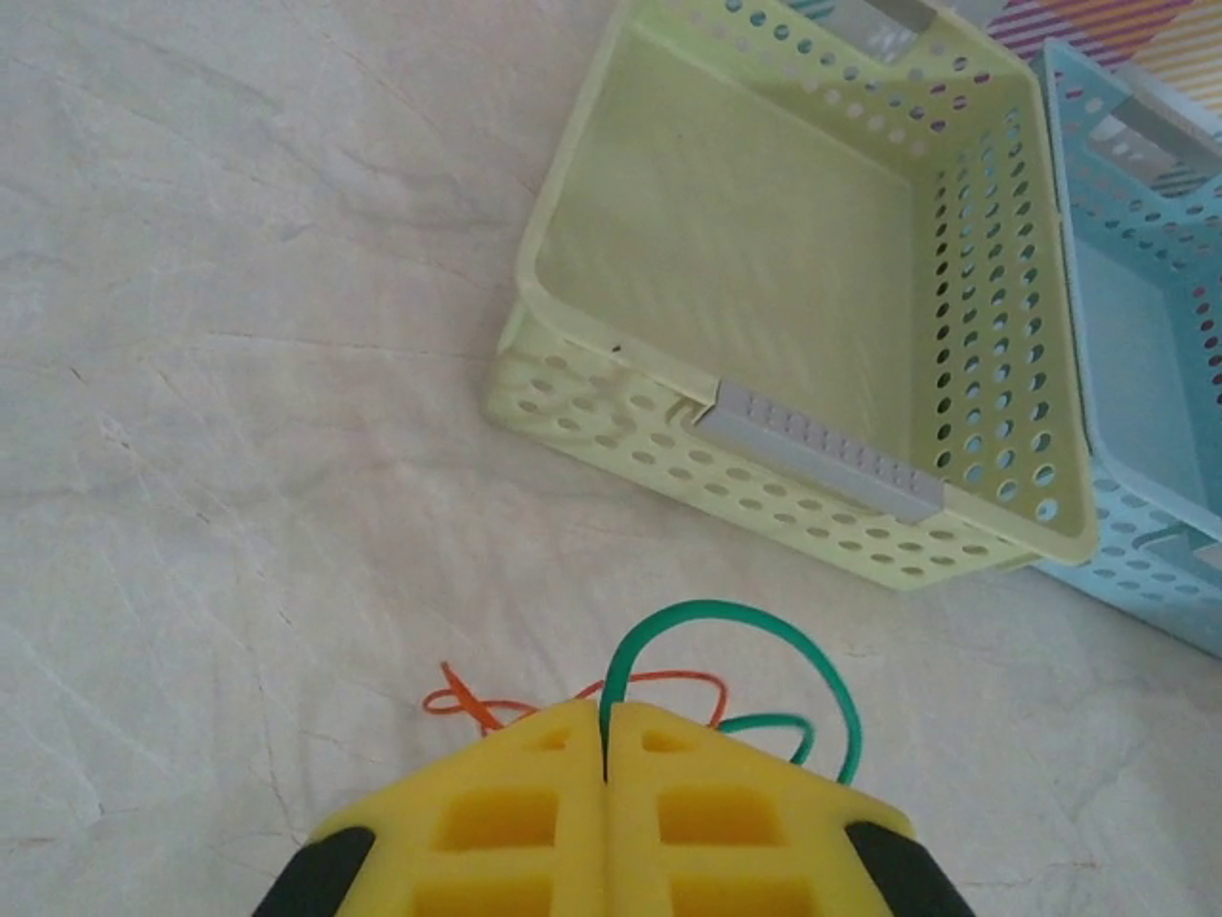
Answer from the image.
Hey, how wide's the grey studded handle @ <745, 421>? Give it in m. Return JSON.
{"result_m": 0.015}
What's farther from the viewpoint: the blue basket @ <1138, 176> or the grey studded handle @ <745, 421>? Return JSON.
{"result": "blue basket"}
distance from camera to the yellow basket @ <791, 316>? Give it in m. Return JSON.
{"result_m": 0.353}
